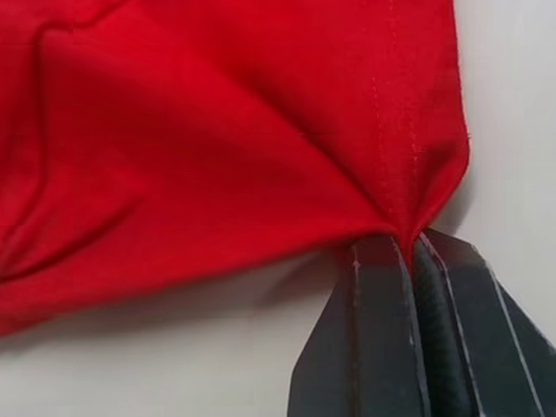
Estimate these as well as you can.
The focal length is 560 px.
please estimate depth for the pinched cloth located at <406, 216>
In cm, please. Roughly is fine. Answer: About 9 centimetres from the camera.
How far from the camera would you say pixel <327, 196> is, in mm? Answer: 97 millimetres from the camera.
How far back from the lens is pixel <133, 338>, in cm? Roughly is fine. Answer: Looks like 11 centimetres.
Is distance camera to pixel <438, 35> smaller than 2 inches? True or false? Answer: False
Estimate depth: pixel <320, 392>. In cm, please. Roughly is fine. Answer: Close to 6 centimetres.
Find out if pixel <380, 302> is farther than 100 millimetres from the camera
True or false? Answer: False
